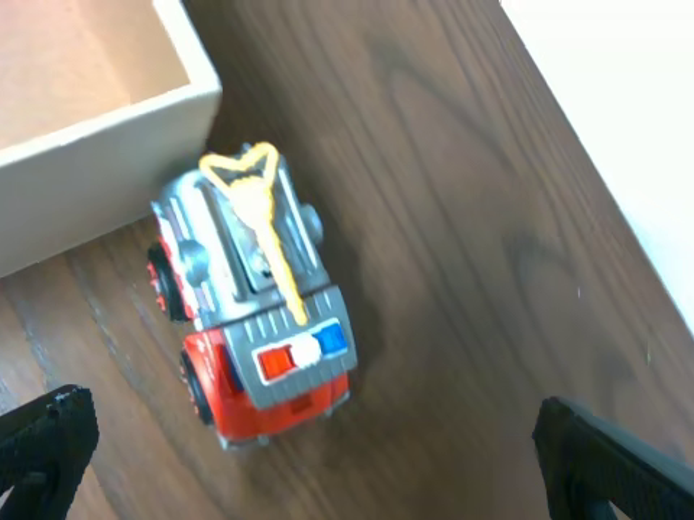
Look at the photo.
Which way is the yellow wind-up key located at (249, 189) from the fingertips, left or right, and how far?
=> 0.7 in to the left.
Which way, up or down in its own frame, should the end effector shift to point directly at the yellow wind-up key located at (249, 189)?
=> Up.
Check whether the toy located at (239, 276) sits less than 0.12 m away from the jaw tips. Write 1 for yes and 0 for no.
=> 1
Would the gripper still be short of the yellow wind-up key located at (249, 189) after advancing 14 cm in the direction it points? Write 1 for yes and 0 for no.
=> 0
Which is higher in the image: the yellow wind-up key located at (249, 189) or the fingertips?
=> The yellow wind-up key located at (249, 189).
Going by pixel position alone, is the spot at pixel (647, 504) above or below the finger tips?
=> Below.
